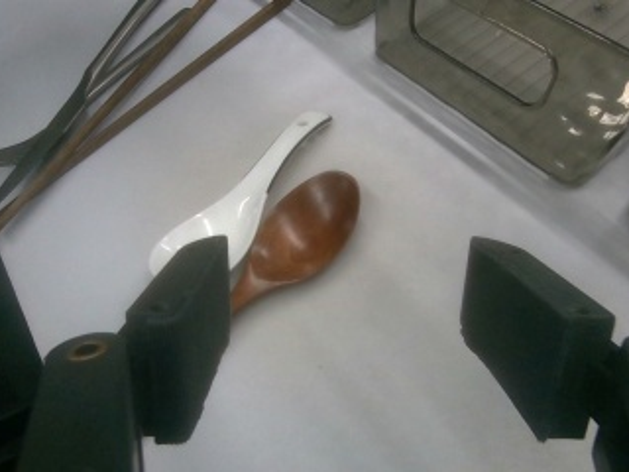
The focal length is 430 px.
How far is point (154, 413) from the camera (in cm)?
7.0
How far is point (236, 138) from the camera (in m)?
0.255
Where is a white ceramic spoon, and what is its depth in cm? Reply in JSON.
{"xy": [228, 219], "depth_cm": 21.4}
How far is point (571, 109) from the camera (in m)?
0.182
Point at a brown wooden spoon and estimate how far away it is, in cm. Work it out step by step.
Location: (307, 227)
Opposite edges: (267, 219), (319, 271)
Apparent size = sqrt((319 - 267)^2 + (271 - 219)^2) = 74 px
True size ≈ 3.5 cm
Distance = focal length * true size / apparent size = 430 * 3.5 / 74 = 20.3 cm
